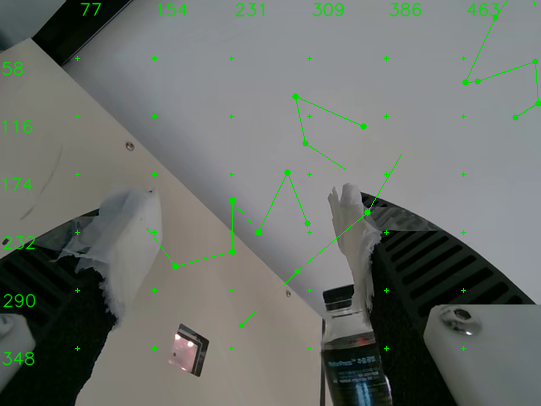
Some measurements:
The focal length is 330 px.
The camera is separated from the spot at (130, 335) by 395mm.
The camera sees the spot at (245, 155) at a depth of 550mm.
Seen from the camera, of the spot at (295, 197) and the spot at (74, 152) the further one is the spot at (295, 197).
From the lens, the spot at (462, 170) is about 510mm away.
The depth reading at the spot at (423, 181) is 535mm.
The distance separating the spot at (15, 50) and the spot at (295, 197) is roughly 444mm.
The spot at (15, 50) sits 389mm from the camera.
